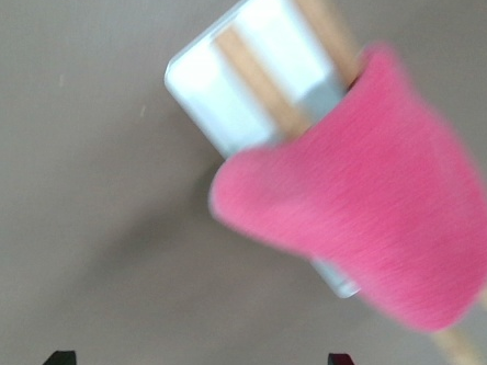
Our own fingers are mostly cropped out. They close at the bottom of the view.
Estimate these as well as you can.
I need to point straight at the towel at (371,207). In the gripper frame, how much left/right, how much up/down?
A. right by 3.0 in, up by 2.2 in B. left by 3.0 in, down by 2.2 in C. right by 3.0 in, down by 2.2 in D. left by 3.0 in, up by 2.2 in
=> A.
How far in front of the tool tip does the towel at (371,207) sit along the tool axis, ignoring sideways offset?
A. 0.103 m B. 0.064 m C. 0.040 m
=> C.
